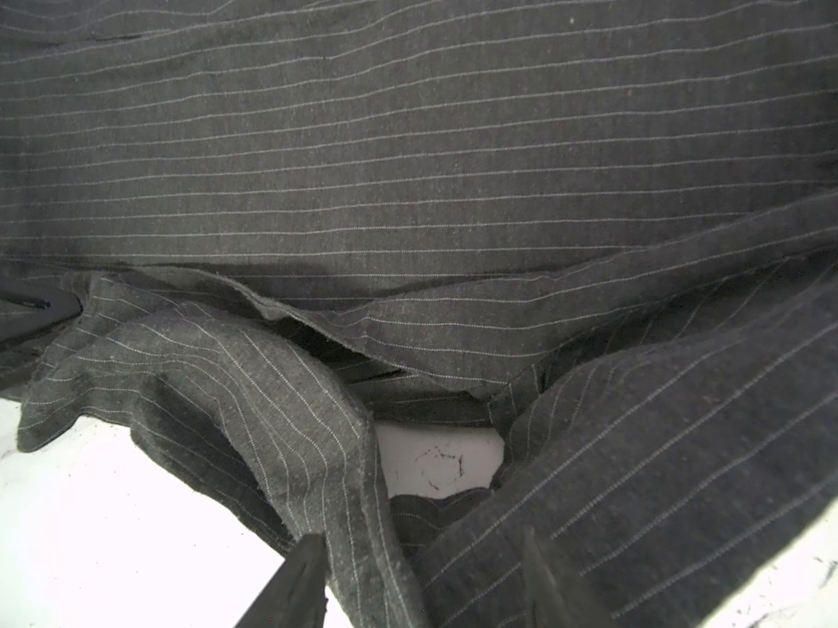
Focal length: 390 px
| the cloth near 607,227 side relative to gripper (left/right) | right |
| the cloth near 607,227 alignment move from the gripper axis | right 9.2cm, up 4.6cm |
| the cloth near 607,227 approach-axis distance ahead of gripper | 12.3cm |
